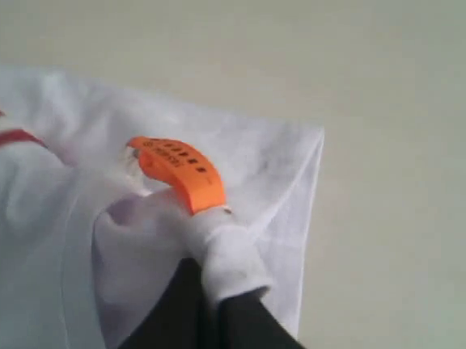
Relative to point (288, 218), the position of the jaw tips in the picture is lower.
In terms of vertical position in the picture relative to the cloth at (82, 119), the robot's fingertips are further down.
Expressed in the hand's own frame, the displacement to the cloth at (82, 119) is 0.08 meters left, 0.01 meters up and 0.17 meters forward.
